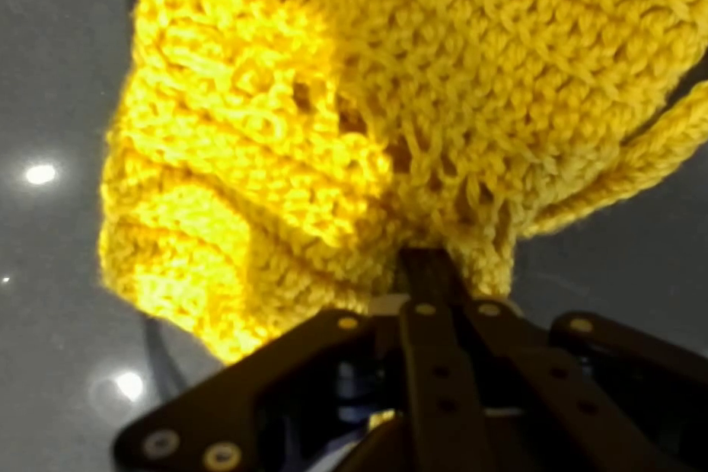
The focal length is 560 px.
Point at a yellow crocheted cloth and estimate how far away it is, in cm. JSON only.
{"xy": [385, 102], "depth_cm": 15.4}
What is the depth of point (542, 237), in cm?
18.3
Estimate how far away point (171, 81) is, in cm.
16.6
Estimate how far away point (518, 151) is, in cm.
15.0
